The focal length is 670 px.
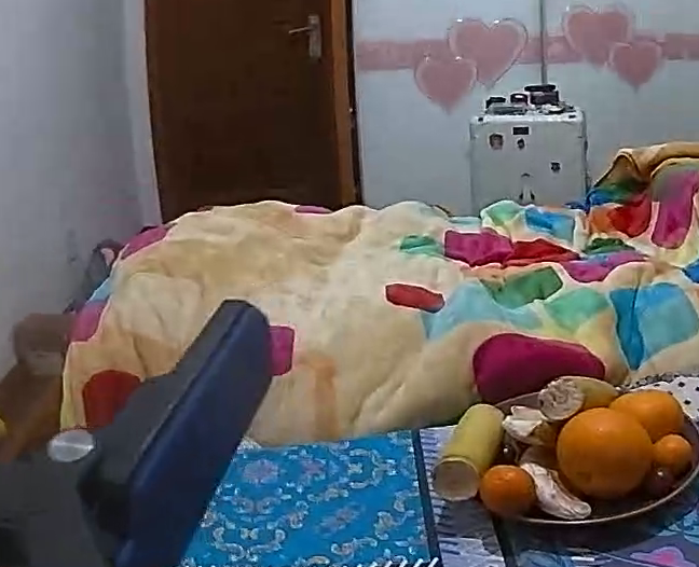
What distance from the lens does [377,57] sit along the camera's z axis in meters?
2.221

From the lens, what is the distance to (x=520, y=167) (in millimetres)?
1947

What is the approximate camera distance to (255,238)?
1.046 m

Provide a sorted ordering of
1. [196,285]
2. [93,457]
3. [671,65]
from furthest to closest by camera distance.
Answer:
[671,65], [196,285], [93,457]

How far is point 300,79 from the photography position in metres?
2.780

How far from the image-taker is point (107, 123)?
2.601 meters

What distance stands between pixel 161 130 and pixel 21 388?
1549 millimetres

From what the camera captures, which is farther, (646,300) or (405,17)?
(405,17)

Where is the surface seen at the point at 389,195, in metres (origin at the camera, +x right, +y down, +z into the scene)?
(0.146, -0.315, 2.370)

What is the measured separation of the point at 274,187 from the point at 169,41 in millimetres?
803

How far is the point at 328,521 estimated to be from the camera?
477 millimetres

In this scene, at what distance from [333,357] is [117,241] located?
84.41 inches

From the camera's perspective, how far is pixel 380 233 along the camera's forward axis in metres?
1.193

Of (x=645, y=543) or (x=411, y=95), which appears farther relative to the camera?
(x=411, y=95)

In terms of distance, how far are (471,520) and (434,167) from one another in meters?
1.974

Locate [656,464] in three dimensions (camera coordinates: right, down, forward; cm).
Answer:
(20.4, 13.7, 42.2)

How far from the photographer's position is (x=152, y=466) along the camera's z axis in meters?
0.099

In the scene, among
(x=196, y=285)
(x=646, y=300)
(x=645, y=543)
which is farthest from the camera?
(x=196, y=285)

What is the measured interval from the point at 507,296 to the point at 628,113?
163.1cm

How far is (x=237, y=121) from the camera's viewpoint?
2.859 metres

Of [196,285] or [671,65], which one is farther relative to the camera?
[671,65]

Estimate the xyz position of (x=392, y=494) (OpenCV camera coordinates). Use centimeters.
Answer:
(2.5, 16.5, 50.1)

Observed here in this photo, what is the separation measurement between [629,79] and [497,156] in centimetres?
70.0
